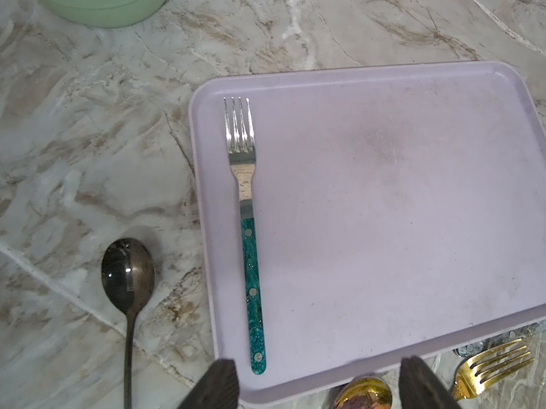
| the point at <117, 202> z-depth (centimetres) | 27.6 |
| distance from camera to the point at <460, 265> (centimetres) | 26.5 |
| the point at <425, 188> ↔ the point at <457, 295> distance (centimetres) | 10.0 |
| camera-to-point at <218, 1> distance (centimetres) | 33.0 |
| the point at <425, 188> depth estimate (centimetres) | 28.4 |
